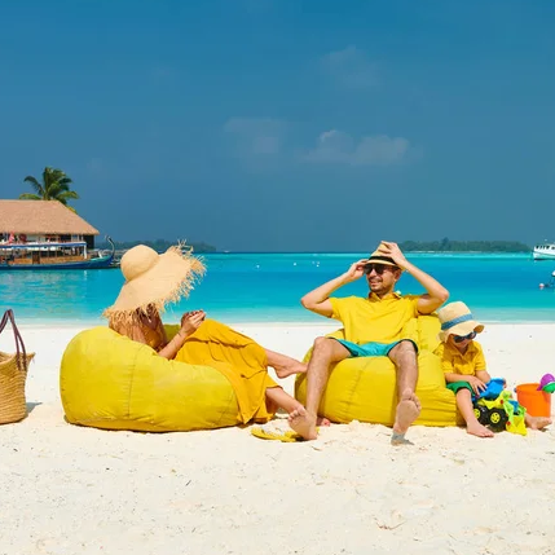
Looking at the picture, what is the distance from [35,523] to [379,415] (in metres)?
2.50

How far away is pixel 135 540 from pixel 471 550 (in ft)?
4.55

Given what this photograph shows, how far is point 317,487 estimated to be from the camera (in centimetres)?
379

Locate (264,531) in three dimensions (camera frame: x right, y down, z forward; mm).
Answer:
(-56, 1099, 3214)

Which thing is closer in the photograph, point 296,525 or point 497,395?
point 296,525

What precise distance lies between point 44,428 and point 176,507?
1.92m

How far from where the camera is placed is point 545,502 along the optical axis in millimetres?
3515

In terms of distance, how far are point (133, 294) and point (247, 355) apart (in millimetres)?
903

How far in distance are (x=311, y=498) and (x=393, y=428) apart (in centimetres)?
117

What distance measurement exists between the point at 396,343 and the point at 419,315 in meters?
0.66

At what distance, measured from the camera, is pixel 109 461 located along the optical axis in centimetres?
428

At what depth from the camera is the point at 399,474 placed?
3974 millimetres

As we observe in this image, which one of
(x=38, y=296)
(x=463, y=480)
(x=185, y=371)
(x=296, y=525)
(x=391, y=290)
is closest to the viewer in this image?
(x=296, y=525)

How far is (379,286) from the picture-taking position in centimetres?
559

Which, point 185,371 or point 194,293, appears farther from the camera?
point 194,293

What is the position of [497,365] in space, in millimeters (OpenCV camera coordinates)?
(2451, 981, 8232)

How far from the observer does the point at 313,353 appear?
5.03m

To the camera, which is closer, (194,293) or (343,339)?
(343,339)

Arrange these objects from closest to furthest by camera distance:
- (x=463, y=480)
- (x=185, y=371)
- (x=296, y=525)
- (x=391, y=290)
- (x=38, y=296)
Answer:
(x=296, y=525) < (x=463, y=480) < (x=185, y=371) < (x=391, y=290) < (x=38, y=296)

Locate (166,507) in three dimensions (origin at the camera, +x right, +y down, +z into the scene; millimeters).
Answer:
(-527, 1091, 3511)

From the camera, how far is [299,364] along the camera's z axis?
208 inches

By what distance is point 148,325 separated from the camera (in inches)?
207

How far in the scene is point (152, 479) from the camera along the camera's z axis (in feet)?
12.9
